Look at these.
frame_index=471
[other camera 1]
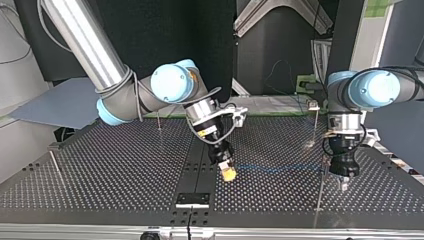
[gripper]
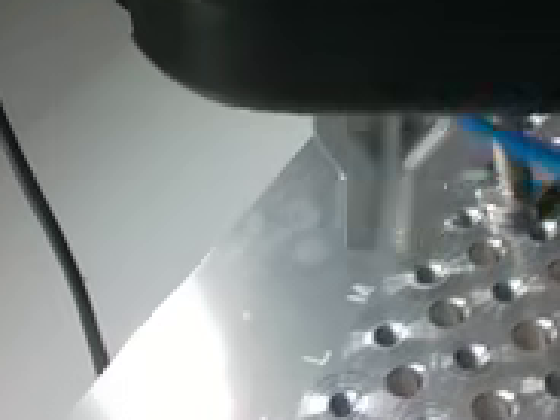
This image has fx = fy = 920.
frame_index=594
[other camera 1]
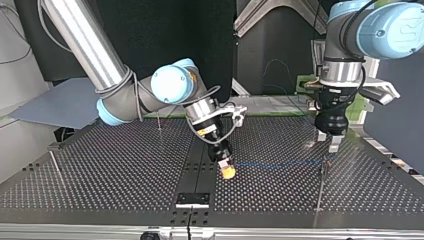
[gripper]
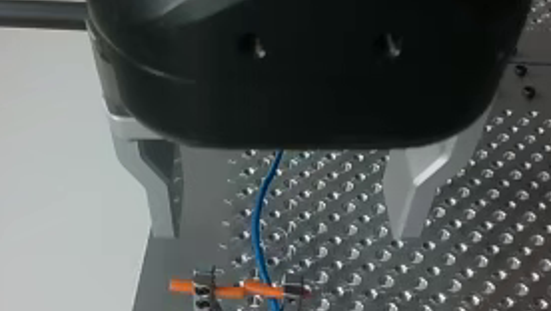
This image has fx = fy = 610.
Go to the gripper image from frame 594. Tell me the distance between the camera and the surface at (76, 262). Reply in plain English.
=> I'd estimate 0.380 m.
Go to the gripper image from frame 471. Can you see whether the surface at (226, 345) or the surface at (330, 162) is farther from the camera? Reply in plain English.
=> The surface at (330, 162) sits farther back.
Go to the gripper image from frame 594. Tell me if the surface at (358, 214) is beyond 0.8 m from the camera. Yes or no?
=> no
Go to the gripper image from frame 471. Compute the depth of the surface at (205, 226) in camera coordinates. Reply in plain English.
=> Depth: 1.322 m.
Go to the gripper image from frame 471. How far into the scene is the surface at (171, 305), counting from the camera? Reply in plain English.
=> The camera is 0.234 m from the surface at (171, 305).
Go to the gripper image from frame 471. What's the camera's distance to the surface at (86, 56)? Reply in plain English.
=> The surface at (86, 56) sits about 1.879 m away.
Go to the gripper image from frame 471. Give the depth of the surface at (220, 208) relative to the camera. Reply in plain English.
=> Roughly 1.345 m.
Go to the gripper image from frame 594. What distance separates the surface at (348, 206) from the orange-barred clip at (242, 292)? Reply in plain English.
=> Just about 0.252 m.
